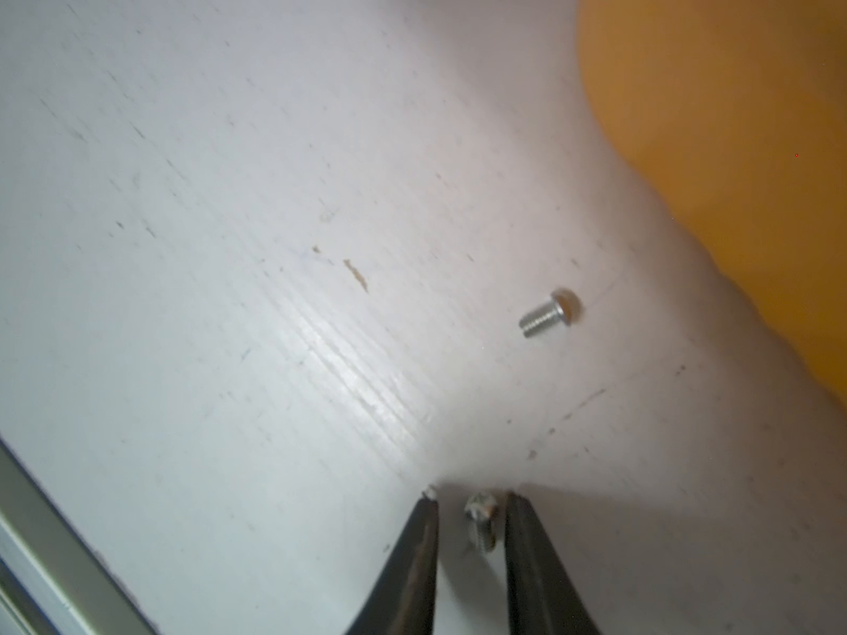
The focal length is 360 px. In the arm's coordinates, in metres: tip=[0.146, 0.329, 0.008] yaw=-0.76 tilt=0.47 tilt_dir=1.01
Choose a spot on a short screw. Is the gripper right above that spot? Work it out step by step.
Short screw: at (478, 511)
Going straight down, the gripper lands at: (465, 516)
Gap right in the image ≈ 0.004 m
Gap up in the image ≈ 0.002 m
Image right, in the arm's axes = (cos(yaw), sin(yaw)) = (cos(-0.76), sin(-0.76)) = (0.725, -0.689)
Image up, in the arm's axes = (-sin(yaw), cos(yaw)) = (0.689, 0.725)
Move = gap right × image right + gap up × image up = 0.004 × (0.725, -0.689) + 0.002 × (0.689, 0.725) = (0.004, -0.001) m
Target = tip + move = (0.146, 0.329) + (0.004, -0.001) = (0.150, 0.328) m
Distance to move = √(0.004² + (-0.001)²) = 0.004 m
Lined up (within 0.02 m)? 0.004 < 0.02, so yes
